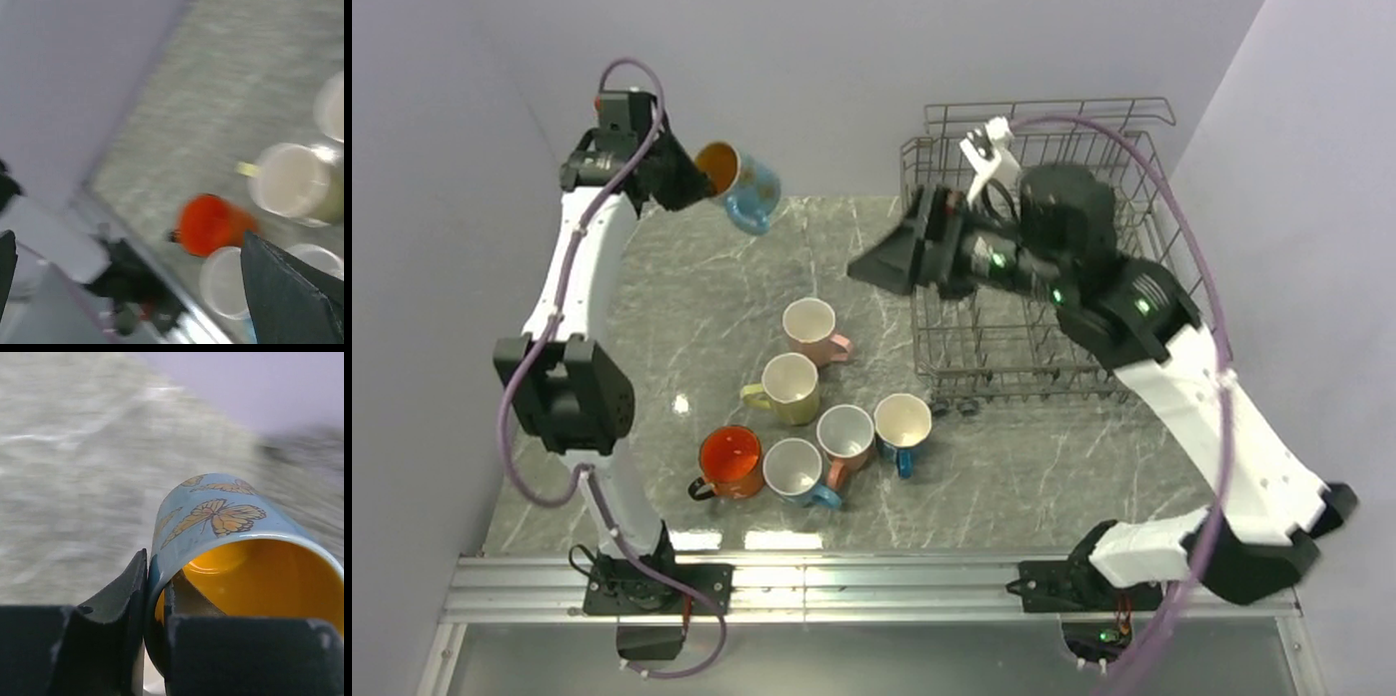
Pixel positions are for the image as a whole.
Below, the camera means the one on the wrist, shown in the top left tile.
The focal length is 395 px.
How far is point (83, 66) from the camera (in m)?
0.755
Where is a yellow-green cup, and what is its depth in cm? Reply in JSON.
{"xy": [297, 183], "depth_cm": 46.9}
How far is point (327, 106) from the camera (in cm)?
44.1
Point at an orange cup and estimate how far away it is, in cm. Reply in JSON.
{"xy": [213, 224], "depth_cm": 57.3}
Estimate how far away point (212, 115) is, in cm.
68.6
